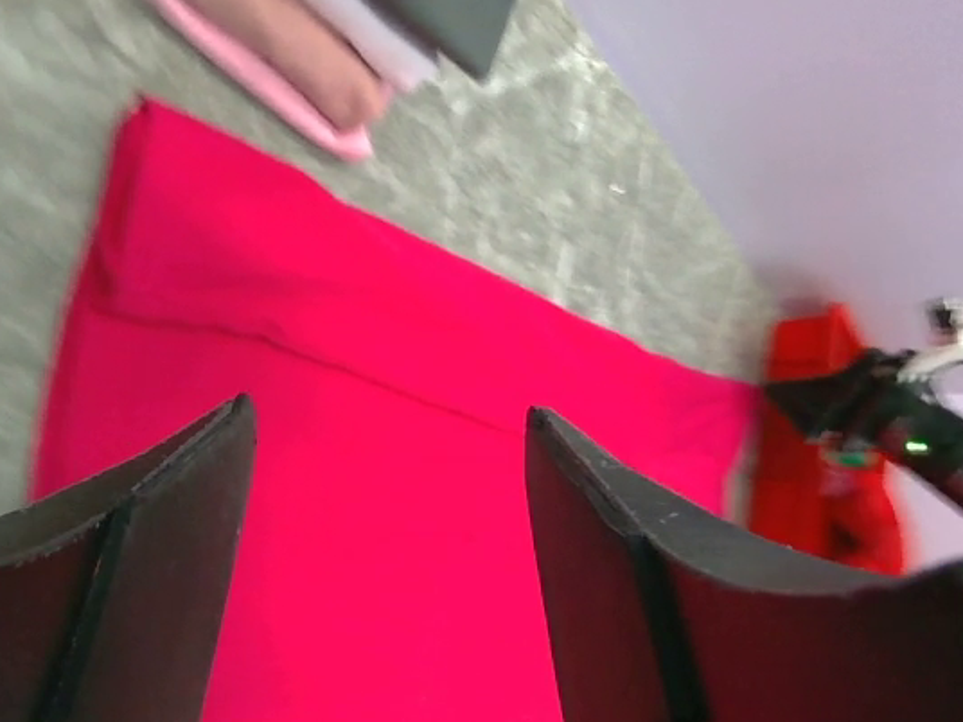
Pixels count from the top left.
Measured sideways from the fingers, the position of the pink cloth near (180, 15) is 95 mm left.
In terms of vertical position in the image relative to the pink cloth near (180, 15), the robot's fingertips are further down.
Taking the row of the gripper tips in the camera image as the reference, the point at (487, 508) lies below it.
